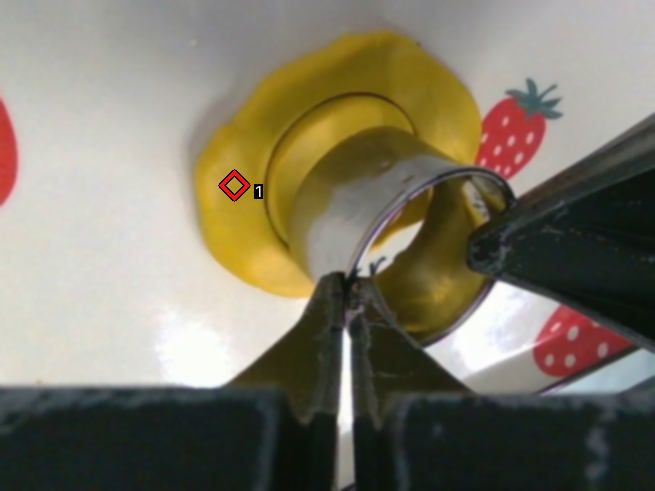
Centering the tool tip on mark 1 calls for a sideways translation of 3.3cm to the left.
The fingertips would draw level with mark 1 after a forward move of 3.0cm.
